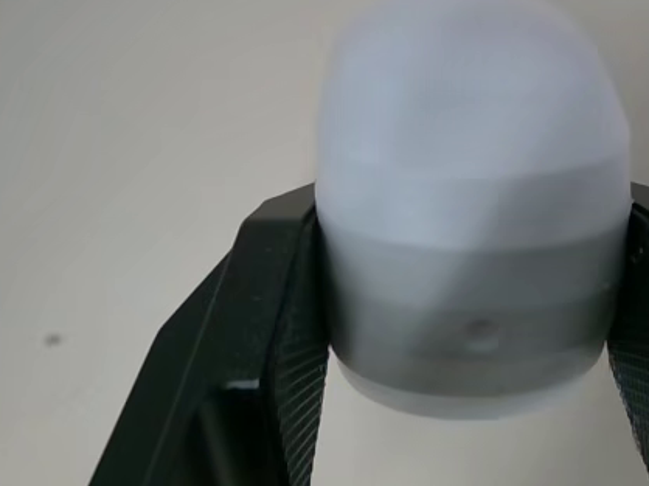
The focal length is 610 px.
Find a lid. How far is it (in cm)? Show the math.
Pixel: (468, 137)
Opposite edges: (315, 201), (631, 201)
Apparent size = 631 - 315 = 316 px
Real size ≈ 3.9 cm
Depth = focal length * real size / apparent size = 610 * 3.9 / 316 = 7.5 cm
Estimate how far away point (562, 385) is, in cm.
7.7
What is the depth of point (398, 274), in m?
0.070
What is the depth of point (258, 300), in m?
0.064
